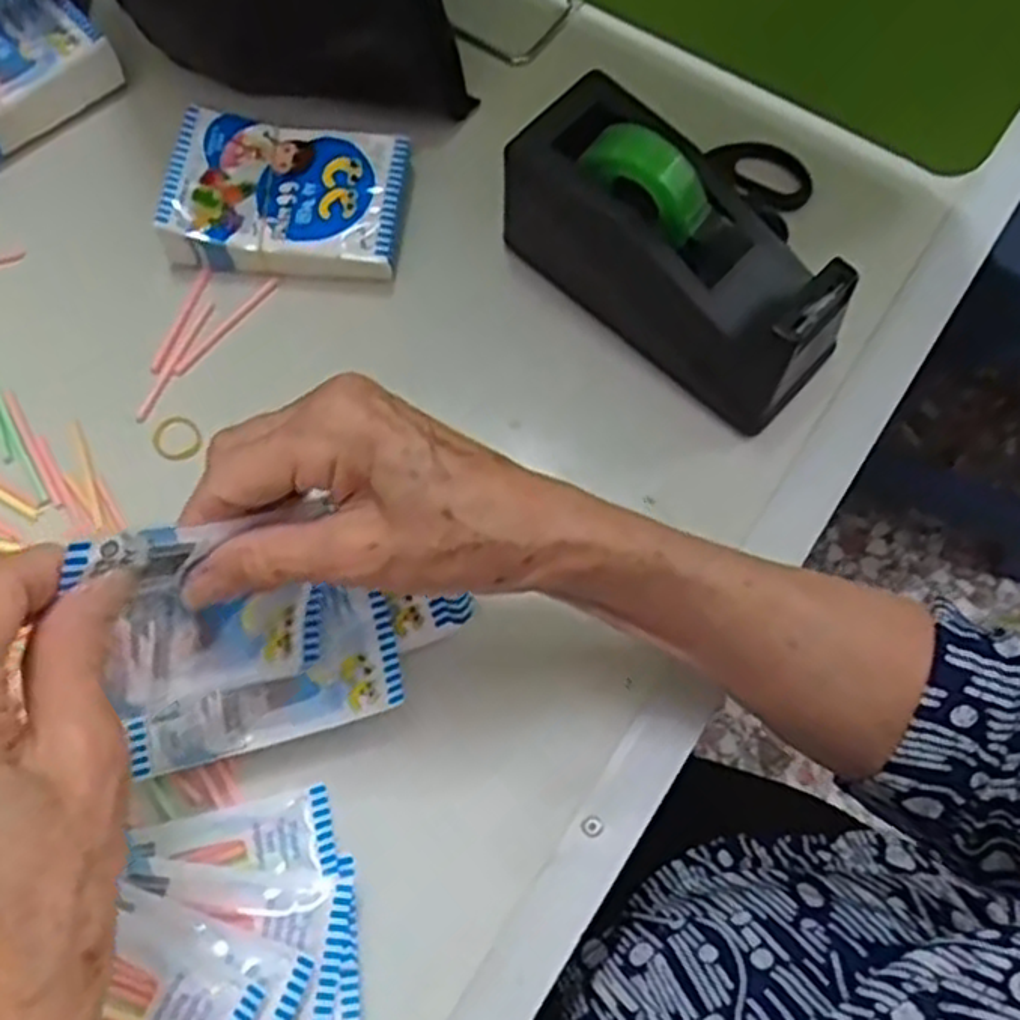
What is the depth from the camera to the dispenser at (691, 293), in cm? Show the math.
Opposite edges: (519, 133), (817, 369)
Physical size across the line of sight: about 16.0 cm
Size in the image = sqrt((817 - 519)^2 + (369 - 133)^2) = 380 px
Focal length: about 950 px
Distance = focal length * physical size / size in the image = 950 * 16.0 / 380 = 40.0 cm
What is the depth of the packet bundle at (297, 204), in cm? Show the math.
Opposite edges: (163, 183), (403, 217)
Physical size across the line of sight: about 11.2 cm
Size in the image = sqrt((403 - 163)^2 + (217 - 183)^2) = 242 px
Distance = focal length * physical size / size in the image = 950 * 11.2 / 242 = 44.0 cm
